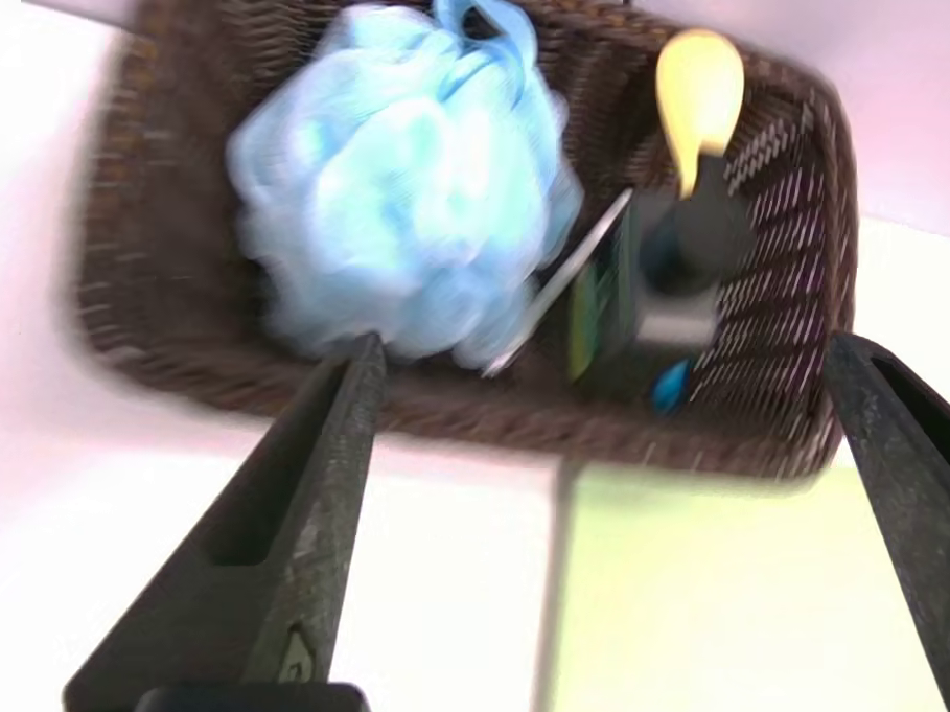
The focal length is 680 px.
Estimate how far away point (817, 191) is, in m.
0.32
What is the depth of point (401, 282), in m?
0.24
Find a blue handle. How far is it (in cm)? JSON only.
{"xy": [517, 38], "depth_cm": 25.8}
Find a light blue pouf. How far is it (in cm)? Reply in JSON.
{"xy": [399, 208], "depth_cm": 23.4}
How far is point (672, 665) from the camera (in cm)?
33.9
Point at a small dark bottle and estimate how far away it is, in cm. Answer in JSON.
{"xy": [666, 303], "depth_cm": 25.8}
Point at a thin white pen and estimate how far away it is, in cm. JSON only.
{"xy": [560, 282], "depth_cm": 34.4}
